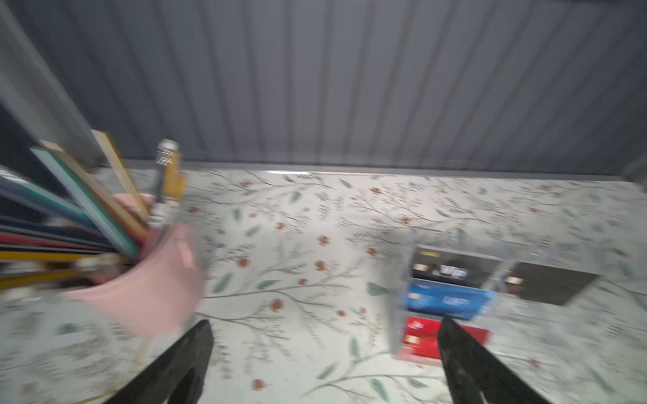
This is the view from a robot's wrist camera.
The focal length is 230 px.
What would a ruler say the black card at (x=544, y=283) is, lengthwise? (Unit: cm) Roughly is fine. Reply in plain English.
I'd say 8cm.
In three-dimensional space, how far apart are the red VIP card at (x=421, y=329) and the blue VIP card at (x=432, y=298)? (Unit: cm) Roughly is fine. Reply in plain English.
That's roughly 3cm.
